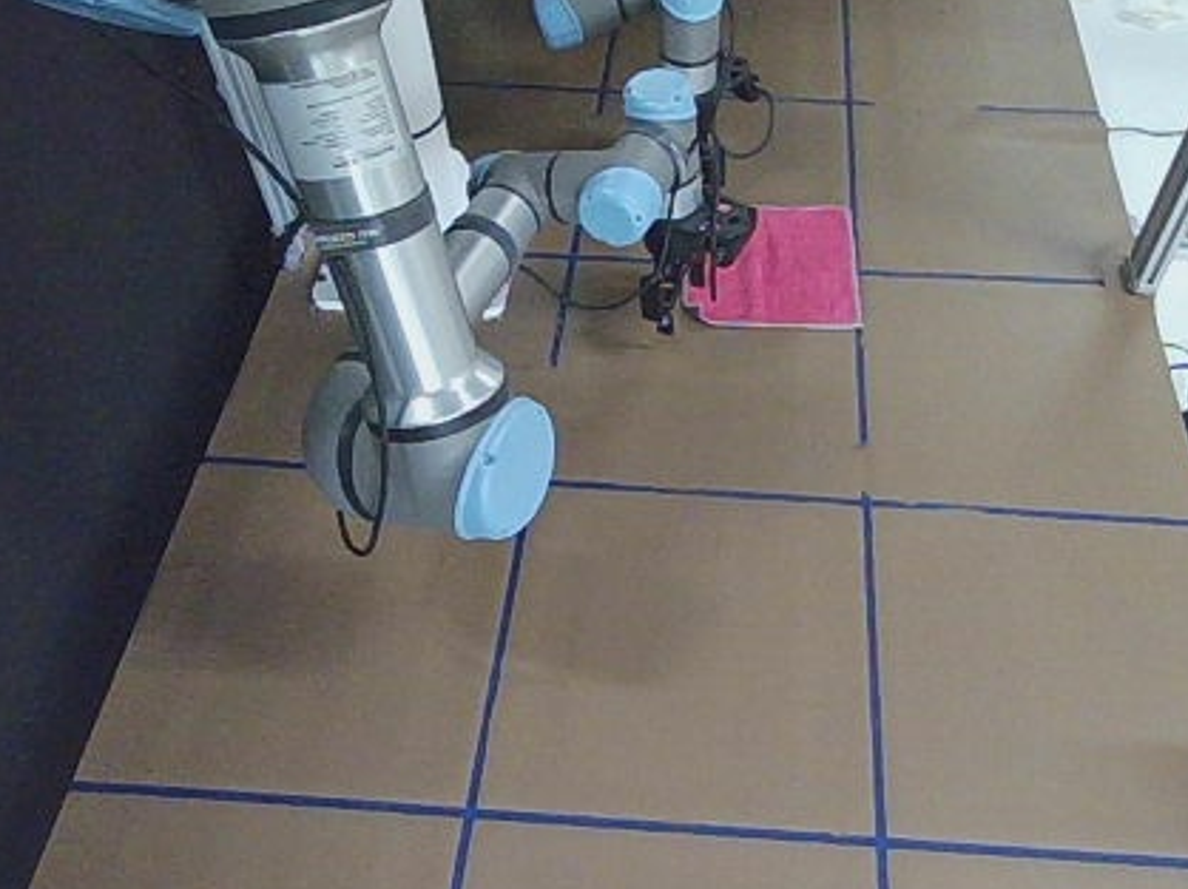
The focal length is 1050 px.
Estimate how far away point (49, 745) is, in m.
1.158
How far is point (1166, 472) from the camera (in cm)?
126.3
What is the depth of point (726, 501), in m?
1.238
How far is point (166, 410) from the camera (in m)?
1.365
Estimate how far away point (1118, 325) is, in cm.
140.5
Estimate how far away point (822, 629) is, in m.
1.141
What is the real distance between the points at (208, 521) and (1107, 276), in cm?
121.5
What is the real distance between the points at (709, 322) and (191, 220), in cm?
68.6
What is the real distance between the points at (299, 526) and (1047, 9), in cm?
157.0
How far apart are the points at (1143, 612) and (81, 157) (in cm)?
123.8
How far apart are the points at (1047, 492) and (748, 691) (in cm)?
45.1
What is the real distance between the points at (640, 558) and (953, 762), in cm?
40.0
